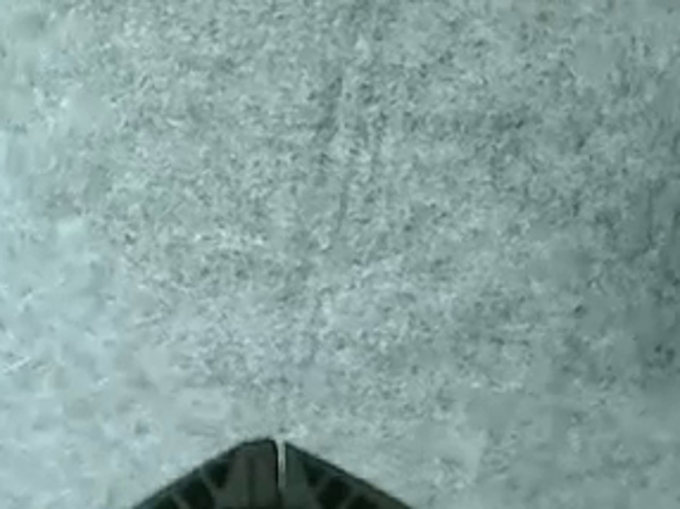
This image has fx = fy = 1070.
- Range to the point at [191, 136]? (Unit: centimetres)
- approx. 26.6 cm
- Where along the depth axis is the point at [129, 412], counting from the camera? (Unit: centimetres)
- approx. 26.2 cm
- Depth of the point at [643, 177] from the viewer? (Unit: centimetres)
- approx. 25.0 cm
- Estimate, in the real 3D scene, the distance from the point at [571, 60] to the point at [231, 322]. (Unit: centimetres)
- approx. 10.2 cm
